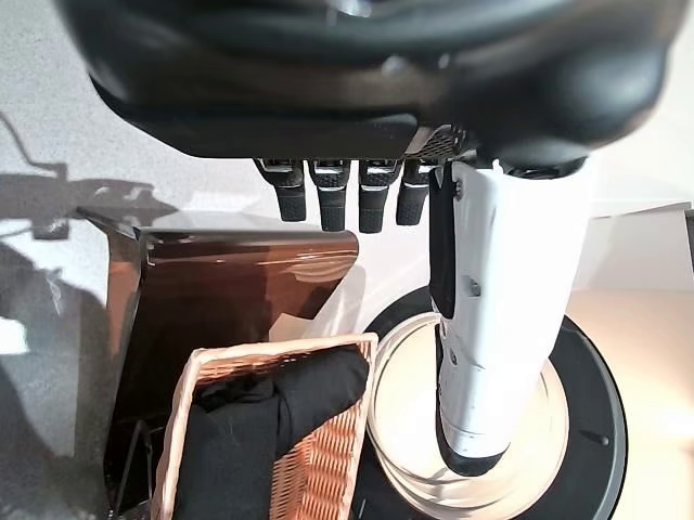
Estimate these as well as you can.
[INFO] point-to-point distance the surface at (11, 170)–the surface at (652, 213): 74.1 in
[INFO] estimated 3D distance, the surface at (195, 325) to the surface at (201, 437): 5.8 in
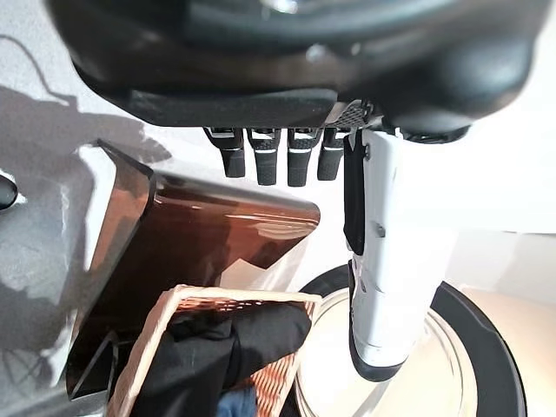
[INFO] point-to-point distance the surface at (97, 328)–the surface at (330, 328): 16.8 in
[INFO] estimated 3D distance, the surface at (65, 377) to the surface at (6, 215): 13.5 in
